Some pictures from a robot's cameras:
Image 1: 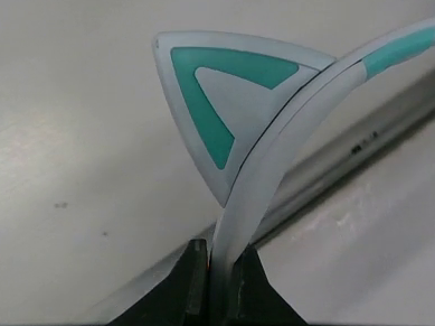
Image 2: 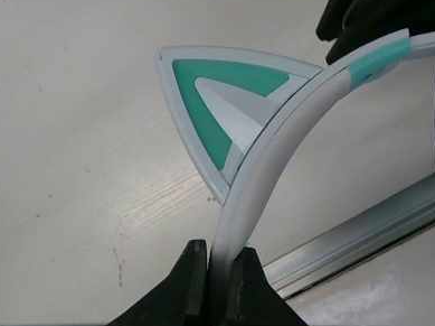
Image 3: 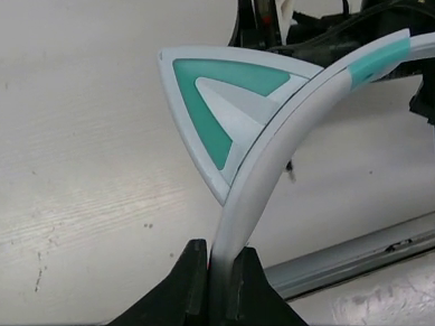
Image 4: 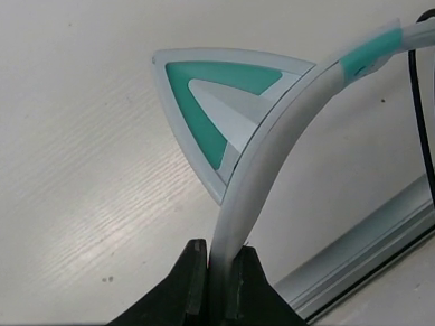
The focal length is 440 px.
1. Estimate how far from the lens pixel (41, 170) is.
Roughly 35.4 cm.
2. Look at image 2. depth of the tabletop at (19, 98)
Roughly 47.4 cm.
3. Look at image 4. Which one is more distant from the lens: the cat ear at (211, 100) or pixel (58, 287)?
Pixel (58, 287).
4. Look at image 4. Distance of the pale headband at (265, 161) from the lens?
Roughly 12.3 cm.
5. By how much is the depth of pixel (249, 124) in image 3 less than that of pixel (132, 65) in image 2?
31.8 cm.
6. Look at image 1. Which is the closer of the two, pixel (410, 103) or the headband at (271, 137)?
The headband at (271, 137).
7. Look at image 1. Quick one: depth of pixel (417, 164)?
Roughly 43.4 cm.
